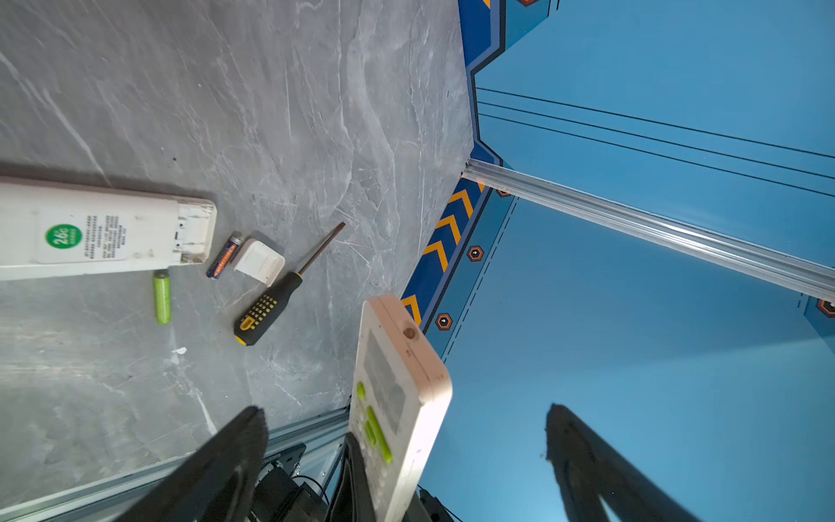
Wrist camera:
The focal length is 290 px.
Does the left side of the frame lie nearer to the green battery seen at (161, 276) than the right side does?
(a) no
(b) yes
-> b
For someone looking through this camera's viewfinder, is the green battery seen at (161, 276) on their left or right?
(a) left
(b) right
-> a
